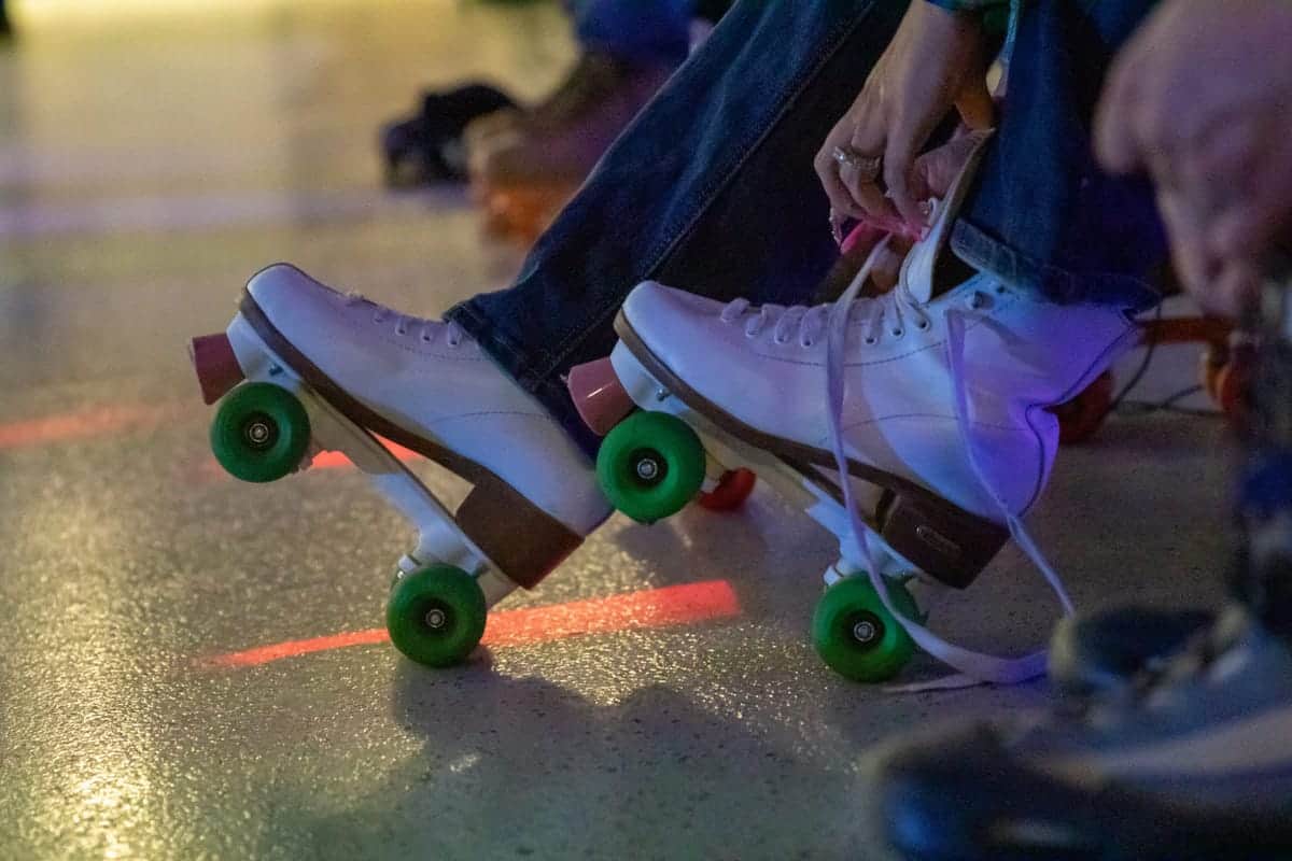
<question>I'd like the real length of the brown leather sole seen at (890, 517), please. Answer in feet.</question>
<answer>0.8 feet.</answer>
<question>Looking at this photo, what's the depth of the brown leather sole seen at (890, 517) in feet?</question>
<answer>4.1 feet.</answer>
